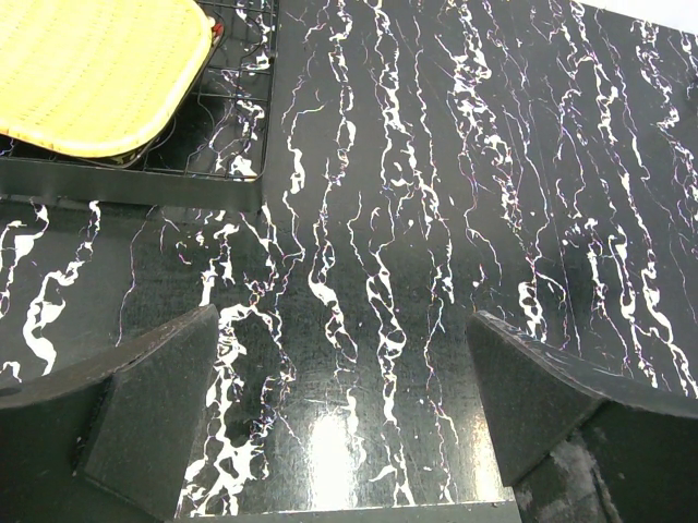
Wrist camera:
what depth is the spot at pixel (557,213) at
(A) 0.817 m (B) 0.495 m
B
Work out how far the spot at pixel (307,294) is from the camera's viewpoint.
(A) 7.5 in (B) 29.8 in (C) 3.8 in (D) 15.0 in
D
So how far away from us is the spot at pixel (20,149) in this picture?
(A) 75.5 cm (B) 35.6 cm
B
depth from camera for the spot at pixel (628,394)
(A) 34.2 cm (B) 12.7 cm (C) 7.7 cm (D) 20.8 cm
C
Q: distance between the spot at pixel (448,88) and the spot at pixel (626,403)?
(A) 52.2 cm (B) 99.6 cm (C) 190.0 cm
A
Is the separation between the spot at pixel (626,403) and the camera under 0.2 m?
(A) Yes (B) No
A
